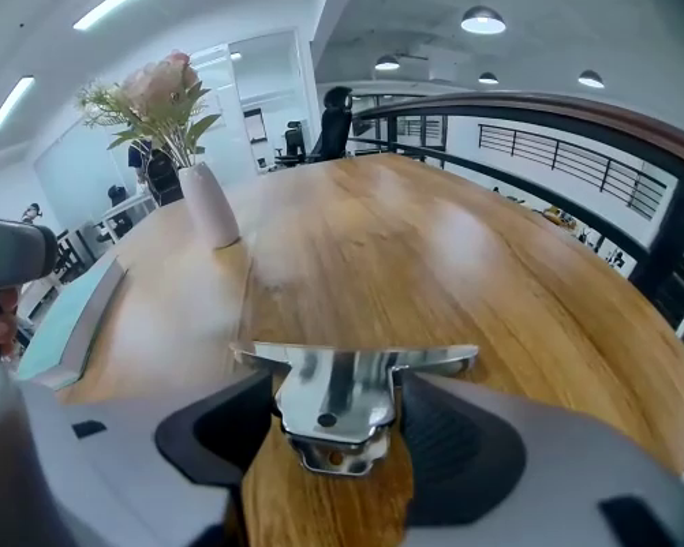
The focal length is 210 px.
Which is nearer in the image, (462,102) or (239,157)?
(462,102)

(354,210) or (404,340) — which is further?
(354,210)

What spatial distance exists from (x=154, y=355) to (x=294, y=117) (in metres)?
4.385

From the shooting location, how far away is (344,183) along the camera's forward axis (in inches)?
17.94

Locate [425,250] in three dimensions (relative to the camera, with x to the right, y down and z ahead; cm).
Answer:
(9.5, -2.6, 22.6)

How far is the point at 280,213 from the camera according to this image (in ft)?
1.153

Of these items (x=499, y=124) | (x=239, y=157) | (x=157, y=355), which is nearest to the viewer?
(x=157, y=355)

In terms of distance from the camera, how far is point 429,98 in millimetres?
639

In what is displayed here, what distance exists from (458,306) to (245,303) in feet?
0.641

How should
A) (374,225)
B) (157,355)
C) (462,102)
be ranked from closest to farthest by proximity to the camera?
(157,355) → (374,225) → (462,102)

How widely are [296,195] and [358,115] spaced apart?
1448 mm

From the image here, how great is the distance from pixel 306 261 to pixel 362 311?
0.096 m

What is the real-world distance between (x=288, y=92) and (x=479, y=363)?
4357 millimetres

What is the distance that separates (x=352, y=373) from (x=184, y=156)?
0.320m

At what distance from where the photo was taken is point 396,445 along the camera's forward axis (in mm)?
99

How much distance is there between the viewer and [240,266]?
0.236m

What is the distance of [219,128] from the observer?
2.228 metres

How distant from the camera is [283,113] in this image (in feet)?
10.491

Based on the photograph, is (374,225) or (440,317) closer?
(440,317)

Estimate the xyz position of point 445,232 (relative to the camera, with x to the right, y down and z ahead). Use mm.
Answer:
(135, -53, 251)

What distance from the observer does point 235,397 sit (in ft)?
0.195

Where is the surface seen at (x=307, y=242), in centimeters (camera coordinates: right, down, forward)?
(-4.4, -4.1, 26.2)

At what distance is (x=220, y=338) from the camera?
156 mm
